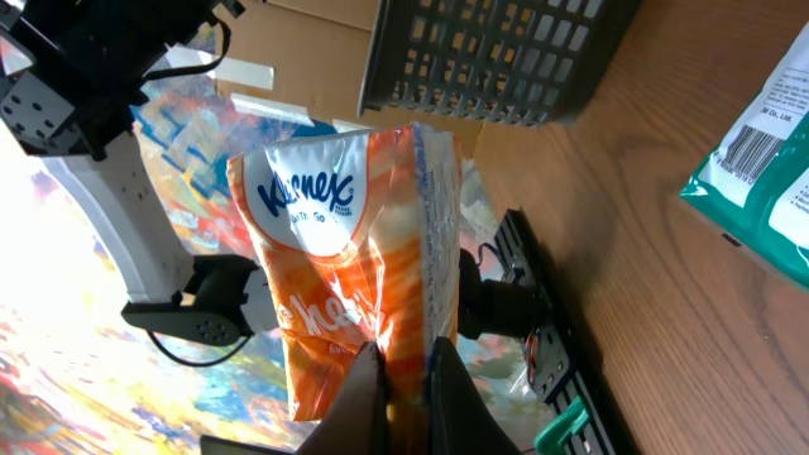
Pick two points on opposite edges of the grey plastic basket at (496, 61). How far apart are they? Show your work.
Real span ≈ 28.3 cm
Edge pixels: (368, 62), (607, 62)
Span in pixels = 607 - 368 = 239 px
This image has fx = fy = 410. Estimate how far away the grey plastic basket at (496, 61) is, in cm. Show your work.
Depth = focal length * real span / span in pixels = 410 * 28.3 / 239 = 48.5 cm
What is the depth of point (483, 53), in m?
0.460
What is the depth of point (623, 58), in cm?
45.7
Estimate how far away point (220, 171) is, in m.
1.009
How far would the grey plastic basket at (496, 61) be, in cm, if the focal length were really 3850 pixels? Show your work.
Depth = focal length * real span / span in pixels = 3850 * 28.3 / 239 = 455.9 cm
